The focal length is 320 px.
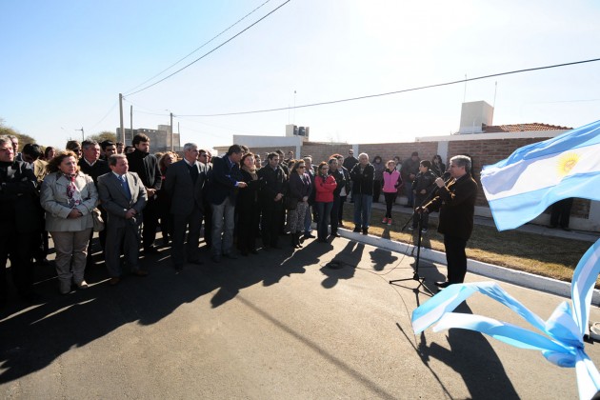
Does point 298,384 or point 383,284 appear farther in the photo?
point 383,284

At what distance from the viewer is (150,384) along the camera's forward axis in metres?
2.61

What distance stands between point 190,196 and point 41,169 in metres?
2.60

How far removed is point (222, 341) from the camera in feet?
10.6

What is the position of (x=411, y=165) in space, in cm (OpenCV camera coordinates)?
(421, -131, 1188)

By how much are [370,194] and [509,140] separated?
5.56m

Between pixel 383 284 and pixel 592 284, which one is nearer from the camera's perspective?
pixel 592 284

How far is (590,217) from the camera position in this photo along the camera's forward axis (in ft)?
29.1

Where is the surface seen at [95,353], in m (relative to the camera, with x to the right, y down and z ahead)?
(-1.95, 1.47, 3.01)

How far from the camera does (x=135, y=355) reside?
2.98 metres

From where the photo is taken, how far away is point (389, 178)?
30.9 ft

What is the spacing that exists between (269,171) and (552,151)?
15.3 ft

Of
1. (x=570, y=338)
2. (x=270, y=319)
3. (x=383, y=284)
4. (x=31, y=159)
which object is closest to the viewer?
(x=570, y=338)

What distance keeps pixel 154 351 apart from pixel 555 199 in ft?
12.8

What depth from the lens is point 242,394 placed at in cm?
251

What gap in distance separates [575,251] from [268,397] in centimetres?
740

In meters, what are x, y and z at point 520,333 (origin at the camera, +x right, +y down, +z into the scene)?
(1.66, 1.01, 2.38)

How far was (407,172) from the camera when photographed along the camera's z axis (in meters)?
12.2

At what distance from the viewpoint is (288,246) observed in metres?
7.02

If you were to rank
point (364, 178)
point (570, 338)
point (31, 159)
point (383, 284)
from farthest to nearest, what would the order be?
point (364, 178) > point (31, 159) > point (383, 284) > point (570, 338)

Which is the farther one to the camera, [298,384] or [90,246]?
[90,246]

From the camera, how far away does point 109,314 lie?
12.3 ft

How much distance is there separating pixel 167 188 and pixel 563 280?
256 inches
